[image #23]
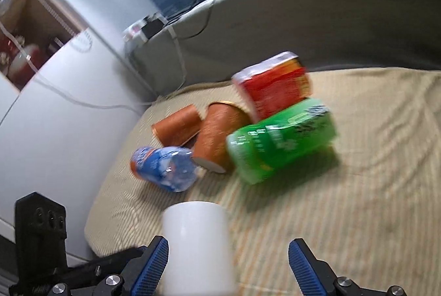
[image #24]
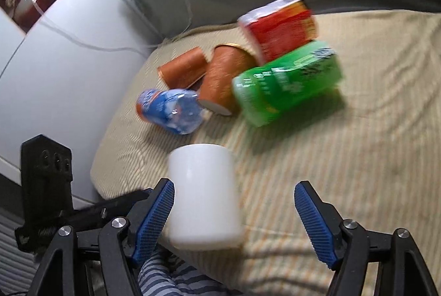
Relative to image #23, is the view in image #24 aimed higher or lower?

lower

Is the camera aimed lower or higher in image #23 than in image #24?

higher

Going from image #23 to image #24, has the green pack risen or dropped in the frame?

risen

